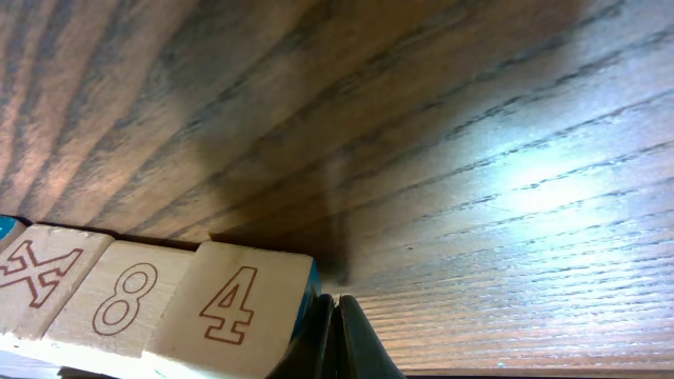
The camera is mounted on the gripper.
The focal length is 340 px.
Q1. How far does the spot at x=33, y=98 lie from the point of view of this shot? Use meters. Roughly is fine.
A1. 0.06 m

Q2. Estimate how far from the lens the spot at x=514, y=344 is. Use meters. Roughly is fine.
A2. 0.11 m

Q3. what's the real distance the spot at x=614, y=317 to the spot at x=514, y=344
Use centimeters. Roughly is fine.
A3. 3 cm

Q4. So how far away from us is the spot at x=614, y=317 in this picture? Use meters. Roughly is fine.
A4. 0.09 m

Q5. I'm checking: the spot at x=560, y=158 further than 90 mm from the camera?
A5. No

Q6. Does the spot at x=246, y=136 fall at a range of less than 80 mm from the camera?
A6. Yes

